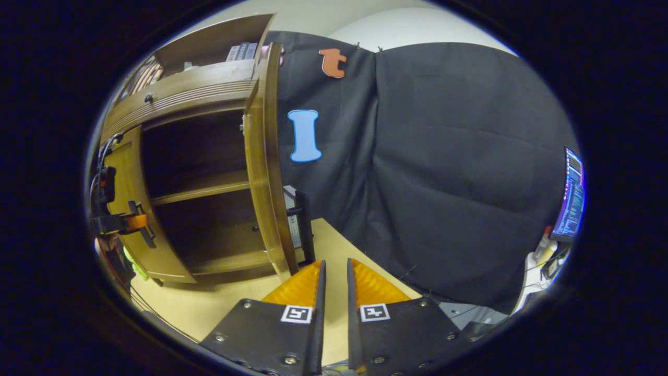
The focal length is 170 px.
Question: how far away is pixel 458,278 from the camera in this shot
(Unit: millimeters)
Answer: 623 mm

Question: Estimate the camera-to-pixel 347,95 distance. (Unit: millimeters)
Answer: 959 mm

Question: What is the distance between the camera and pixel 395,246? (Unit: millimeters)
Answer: 1025 mm

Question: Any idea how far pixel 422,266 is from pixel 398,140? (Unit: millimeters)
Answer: 888 mm

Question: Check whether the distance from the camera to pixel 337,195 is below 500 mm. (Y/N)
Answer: N

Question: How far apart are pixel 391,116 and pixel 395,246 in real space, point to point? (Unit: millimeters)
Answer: 972 mm

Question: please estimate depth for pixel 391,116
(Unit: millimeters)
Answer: 943 mm

